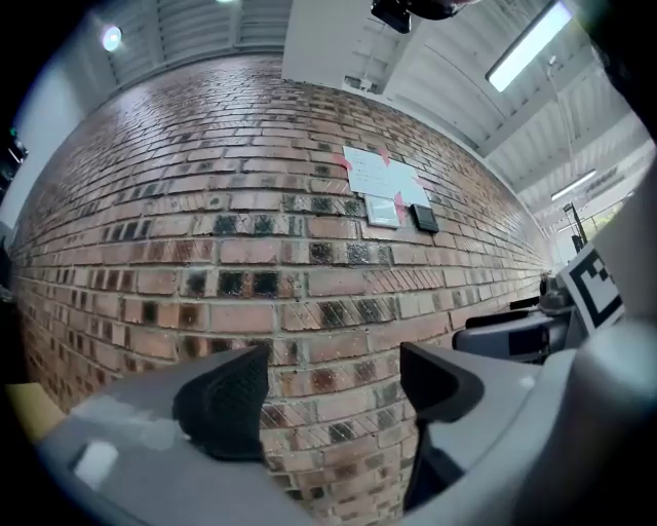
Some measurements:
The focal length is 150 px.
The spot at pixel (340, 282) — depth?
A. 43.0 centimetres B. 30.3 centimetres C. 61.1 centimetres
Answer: B
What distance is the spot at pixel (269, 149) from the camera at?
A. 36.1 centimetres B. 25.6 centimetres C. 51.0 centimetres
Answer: A
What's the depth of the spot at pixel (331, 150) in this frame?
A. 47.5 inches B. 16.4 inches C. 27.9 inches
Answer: B
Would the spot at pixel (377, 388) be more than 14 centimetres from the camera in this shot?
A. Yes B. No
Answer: A
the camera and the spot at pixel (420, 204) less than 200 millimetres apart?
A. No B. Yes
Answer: A
